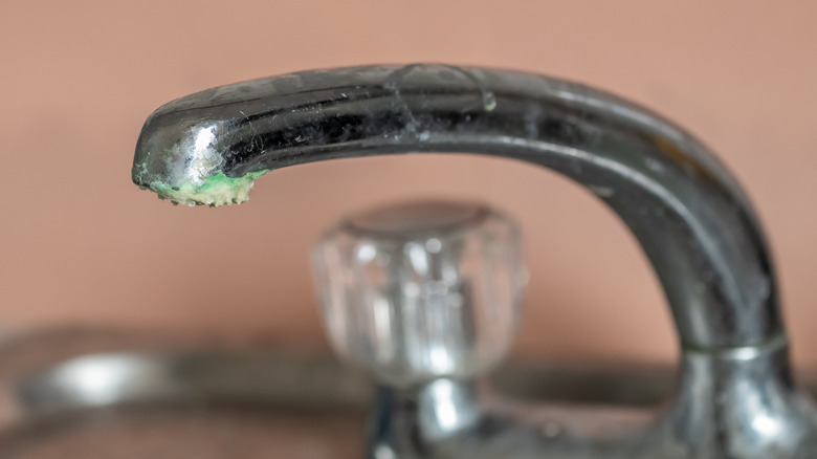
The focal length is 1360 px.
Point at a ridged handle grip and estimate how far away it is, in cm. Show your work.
Position in the image: (422, 290)
Edge pixels: (319, 294), (525, 282)
Size in pixels = sqrt((525 - 319)^2 + (294 - 282)^2) = 206 px
Real size: about 5.5 cm
Distance = focal length * real size / size in pixels = 1360 * 5.5 / 206 = 36.3 cm
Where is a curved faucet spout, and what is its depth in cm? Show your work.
Position in the image: (493, 123)
Edge pixels: (163, 107), (760, 238)
Size in pixels = sqrt((760 - 163)^2 + (238 - 107)^2) = 611 px
Real size: about 12.5 cm
Distance = focal length * real size / size in pixels = 1360 * 12.5 / 611 = 27.8 cm
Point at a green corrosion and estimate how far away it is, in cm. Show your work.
Position in the image: (210, 190)
Edge pixels: (151, 190), (268, 171)
Size in pixels = sqrt((268 - 151)^2 + (190 - 171)^2) = 119 px
Real size: about 2.1 cm
Distance = focal length * real size / size in pixels = 1360 * 2.1 / 119 = 24.0 cm
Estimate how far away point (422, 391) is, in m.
0.367
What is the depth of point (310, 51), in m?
0.434
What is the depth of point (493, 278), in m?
0.373
